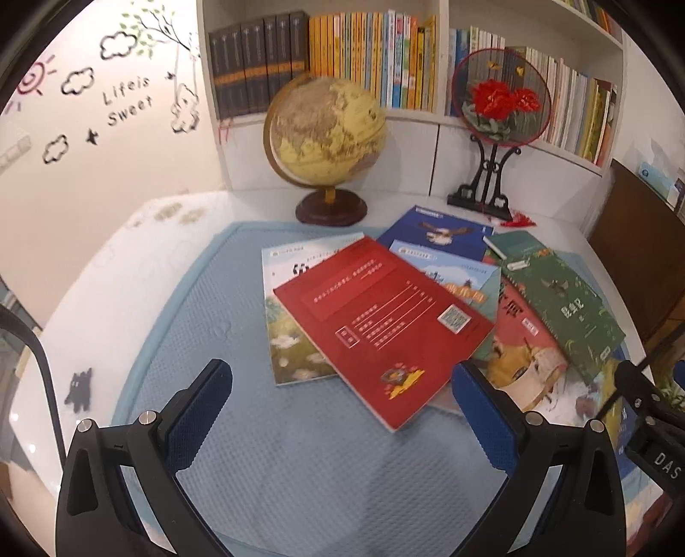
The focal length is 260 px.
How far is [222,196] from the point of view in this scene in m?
0.588

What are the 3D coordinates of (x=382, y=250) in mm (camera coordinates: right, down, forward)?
(59, -49, 364)

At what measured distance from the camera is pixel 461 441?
202 millimetres

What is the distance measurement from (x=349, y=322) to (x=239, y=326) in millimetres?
135

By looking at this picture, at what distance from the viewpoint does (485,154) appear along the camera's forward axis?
0.429 meters

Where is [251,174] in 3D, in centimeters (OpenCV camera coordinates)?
(-21.0, -26.5, 56.5)

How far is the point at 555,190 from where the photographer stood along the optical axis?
0.450m

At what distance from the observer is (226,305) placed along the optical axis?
1.076 ft

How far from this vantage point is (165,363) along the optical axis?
26.4 cm

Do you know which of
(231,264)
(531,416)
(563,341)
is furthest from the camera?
(231,264)

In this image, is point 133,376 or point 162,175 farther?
point 162,175

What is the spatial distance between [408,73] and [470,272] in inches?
16.60

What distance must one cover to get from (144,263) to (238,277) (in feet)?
0.804

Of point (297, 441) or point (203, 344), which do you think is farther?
point (203, 344)

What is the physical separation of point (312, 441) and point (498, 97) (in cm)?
59.5

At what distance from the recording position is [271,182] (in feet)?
1.895

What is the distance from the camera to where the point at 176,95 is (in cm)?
130.8
